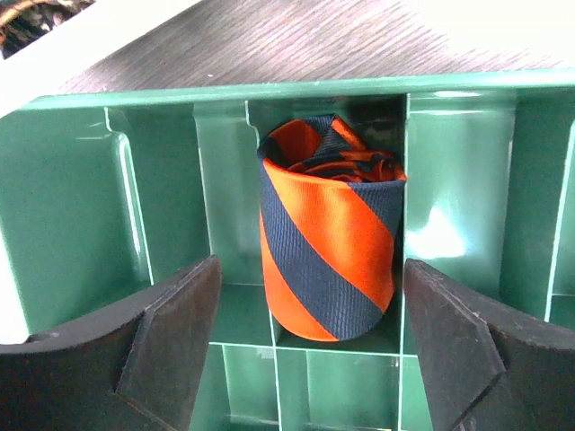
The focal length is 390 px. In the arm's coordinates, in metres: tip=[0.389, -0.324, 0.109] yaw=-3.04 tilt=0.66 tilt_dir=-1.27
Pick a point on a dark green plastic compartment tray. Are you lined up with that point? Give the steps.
Dark green plastic compartment tray: pixel (72, 189)
Spot straight below the gripper: (308, 264)
Error right in the picture ~ -0.140 m
Error up in the picture ~ 0.019 m
Picture right, in the arm's axes = (cos(yaw), sin(yaw)) = (cos(-3.04), sin(-3.04)) = (-0.995, -0.101)
Picture up, in the arm's axes = (-sin(yaw), cos(yaw)) = (0.101, -0.995)
Move = error right * picture right + error up * picture up = -0.140 * (-0.995, -0.101) + 0.019 * (0.101, -0.995) = (0.141, -0.005) m
Goal = tip + move = (0.389, -0.324) + (0.141, -0.005) = (0.530, -0.329) m
Length of the move = sqrt(0.141**2 + (-0.005)**2) = 0.141 m
Lined up (within 0.02 m)? 0.141 >= 0.02, so no
